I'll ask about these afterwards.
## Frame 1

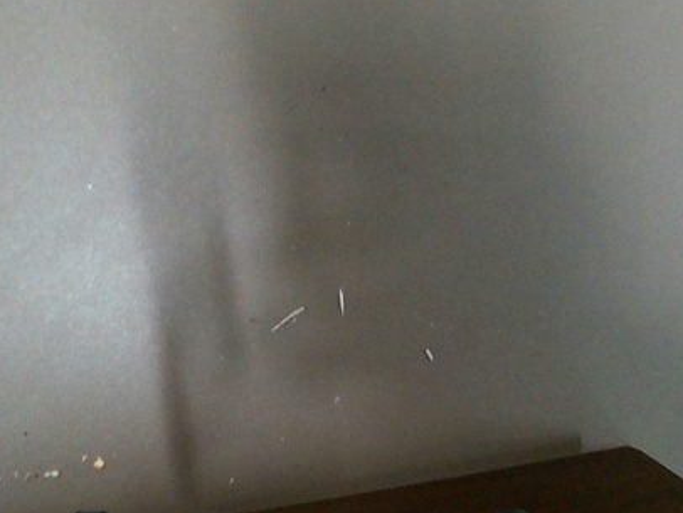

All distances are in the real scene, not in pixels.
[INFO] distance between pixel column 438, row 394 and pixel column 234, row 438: 4 in
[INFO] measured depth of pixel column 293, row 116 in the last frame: 11 in
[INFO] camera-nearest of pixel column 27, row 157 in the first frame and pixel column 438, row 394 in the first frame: Pixel column 27, row 157 in the first frame
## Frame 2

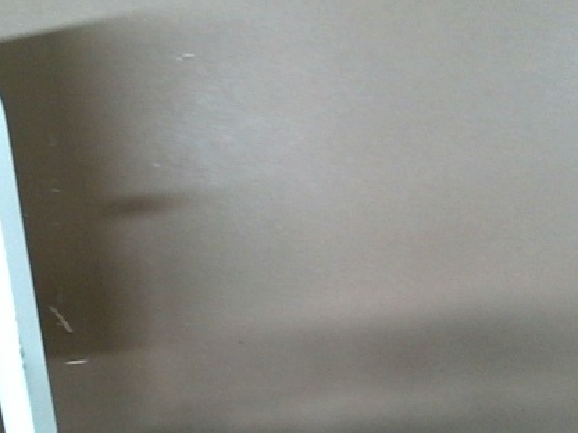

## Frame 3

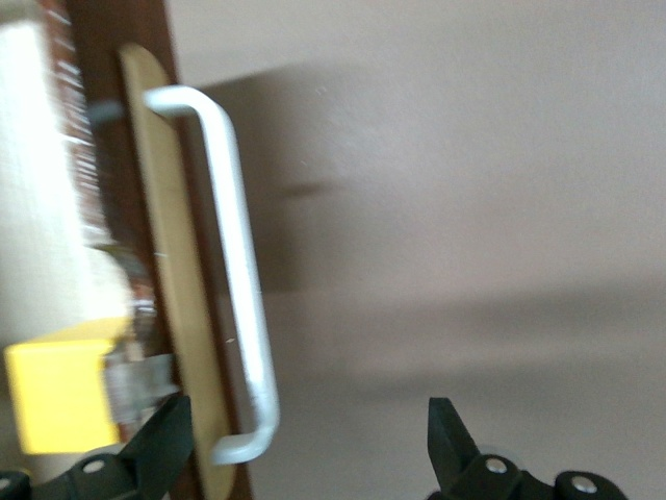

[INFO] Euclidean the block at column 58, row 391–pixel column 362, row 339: 8 in
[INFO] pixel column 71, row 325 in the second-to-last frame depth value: 11 in
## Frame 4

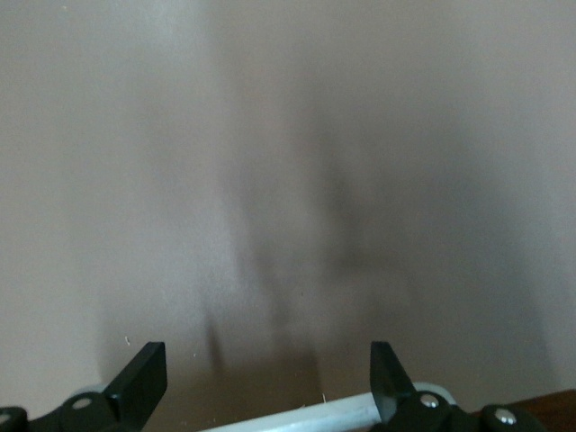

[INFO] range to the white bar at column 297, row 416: 7 in
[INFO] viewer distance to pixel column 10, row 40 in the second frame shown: 11 in
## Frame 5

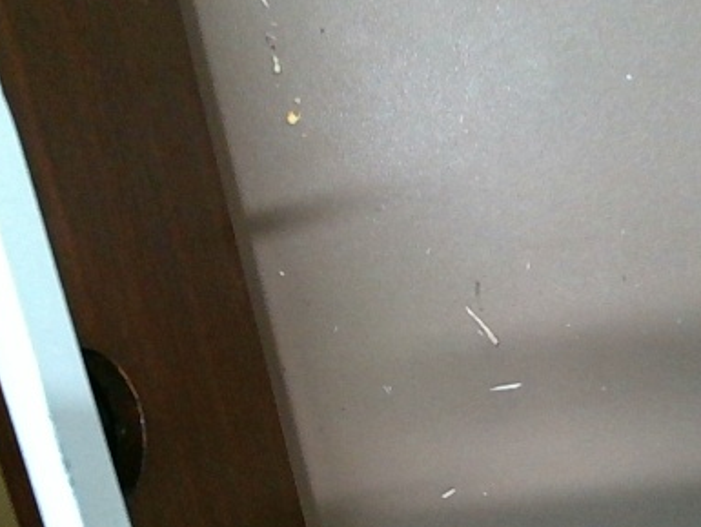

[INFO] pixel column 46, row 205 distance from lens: 6 in
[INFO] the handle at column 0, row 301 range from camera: 5 in
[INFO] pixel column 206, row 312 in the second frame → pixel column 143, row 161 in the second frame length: 3 in
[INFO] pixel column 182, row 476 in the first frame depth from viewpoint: 11 in
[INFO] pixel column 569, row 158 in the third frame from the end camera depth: 11 in
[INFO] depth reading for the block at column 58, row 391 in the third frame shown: 7 in
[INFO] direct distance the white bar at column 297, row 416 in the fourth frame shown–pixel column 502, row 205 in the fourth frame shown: 9 in
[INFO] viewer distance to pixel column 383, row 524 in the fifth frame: 10 in
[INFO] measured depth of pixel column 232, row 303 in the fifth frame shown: 10 in
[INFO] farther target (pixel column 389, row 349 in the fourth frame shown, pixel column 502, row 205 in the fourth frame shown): Pixel column 502, row 205 in the fourth frame shown
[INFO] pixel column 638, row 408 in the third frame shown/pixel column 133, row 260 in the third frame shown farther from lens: Pixel column 638, row 408 in the third frame shown
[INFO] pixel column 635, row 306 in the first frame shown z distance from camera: 12 in
